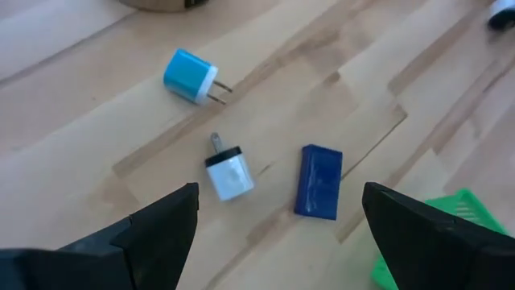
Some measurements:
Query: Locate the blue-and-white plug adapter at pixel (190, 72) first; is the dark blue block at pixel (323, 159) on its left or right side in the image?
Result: Right.
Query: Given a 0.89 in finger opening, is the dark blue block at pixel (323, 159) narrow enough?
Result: Nope.
